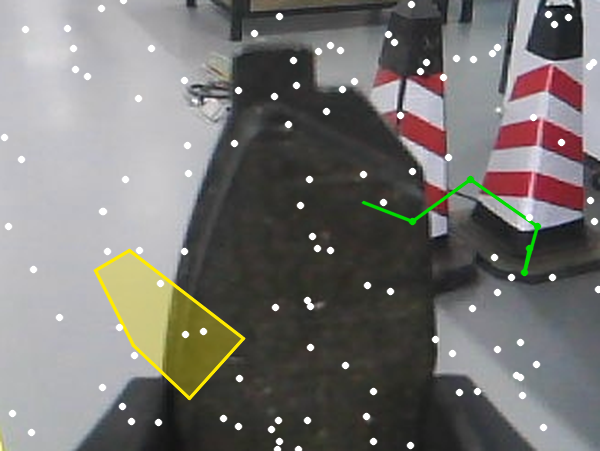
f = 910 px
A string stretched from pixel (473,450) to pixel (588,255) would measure 2.28 m.
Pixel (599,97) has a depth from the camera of 2.59 m.
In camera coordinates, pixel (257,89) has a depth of 0.12 m.
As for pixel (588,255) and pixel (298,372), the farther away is pixel (588,255).
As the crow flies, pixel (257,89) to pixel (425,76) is 1.94 m.
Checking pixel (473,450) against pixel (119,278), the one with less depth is pixel (473,450).
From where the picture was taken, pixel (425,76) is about 2.01 m away.
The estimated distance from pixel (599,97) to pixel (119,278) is 1.44 m.
